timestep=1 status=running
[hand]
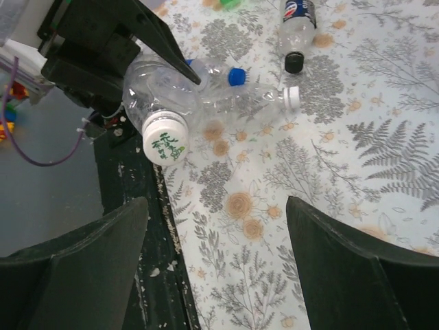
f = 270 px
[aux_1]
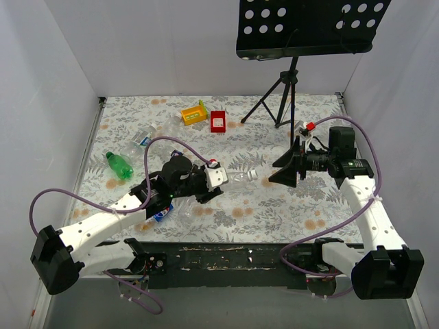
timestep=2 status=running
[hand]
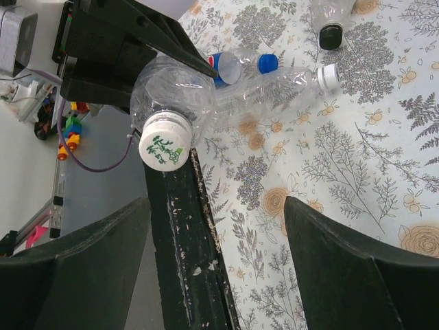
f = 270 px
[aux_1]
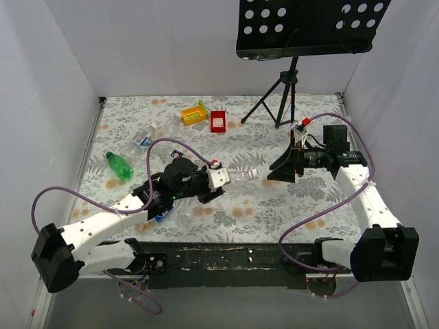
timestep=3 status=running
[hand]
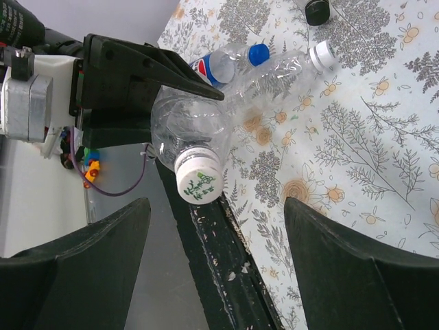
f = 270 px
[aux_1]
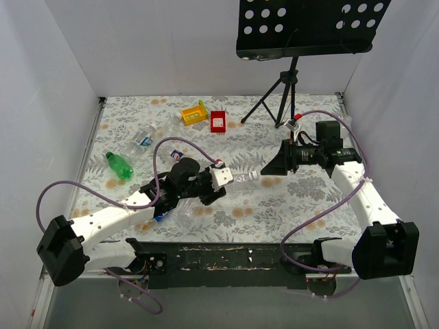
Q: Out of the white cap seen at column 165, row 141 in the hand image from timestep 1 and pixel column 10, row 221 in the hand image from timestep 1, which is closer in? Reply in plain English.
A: The white cap seen at column 165, row 141 in the hand image from timestep 1, it seems.
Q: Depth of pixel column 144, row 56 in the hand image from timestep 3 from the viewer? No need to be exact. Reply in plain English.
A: It's roughly 0.23 m from the lens.
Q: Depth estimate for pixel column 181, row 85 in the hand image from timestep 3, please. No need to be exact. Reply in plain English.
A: The depth is 0.25 m.
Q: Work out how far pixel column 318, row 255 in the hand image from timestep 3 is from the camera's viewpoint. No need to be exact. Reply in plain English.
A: Looks like 0.10 m.
